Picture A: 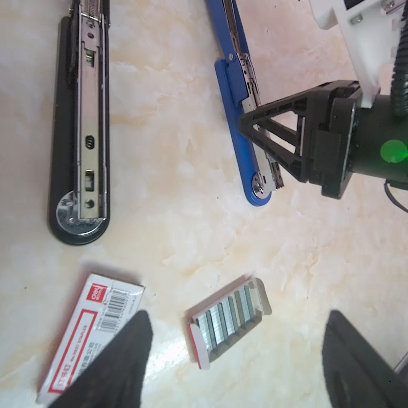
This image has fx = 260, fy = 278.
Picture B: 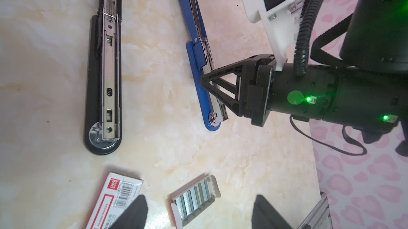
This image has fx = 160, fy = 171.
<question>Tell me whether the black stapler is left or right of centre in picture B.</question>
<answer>left</answer>
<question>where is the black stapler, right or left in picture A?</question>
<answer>left</answer>
